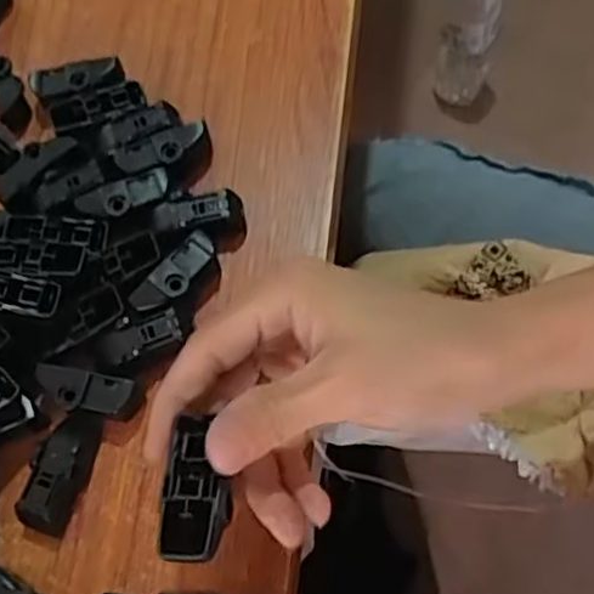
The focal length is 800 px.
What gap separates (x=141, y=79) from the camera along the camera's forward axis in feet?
1.347

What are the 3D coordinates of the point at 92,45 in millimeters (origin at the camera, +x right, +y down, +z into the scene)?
(-109, -134, 420)

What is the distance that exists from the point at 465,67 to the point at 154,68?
2.401 ft

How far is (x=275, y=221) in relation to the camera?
0.367 metres

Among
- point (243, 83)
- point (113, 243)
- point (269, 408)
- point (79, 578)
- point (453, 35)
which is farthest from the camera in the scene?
point (453, 35)

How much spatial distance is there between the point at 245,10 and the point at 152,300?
17.7cm

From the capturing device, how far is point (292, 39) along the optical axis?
414 millimetres

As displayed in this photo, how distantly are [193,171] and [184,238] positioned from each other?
4.9 centimetres

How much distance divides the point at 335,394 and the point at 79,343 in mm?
133

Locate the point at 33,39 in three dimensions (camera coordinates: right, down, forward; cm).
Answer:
(-14.3, -13.9, 42.4)

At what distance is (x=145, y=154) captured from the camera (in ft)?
1.195

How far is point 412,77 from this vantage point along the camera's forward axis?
3.858ft

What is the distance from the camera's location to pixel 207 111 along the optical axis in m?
0.395

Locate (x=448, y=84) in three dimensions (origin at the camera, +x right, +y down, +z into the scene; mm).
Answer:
(197, -279, 1080)

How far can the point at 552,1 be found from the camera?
1210mm

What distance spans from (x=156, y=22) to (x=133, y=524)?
0.868ft

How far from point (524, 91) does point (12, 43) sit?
3.155 feet

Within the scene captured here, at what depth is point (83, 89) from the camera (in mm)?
384

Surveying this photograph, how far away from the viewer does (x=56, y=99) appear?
38.4cm

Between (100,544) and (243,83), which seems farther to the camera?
(243,83)

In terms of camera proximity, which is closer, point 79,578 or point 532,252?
point 79,578

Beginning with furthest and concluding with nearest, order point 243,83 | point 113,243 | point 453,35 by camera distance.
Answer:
point 453,35, point 243,83, point 113,243

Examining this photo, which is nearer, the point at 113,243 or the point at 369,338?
the point at 369,338
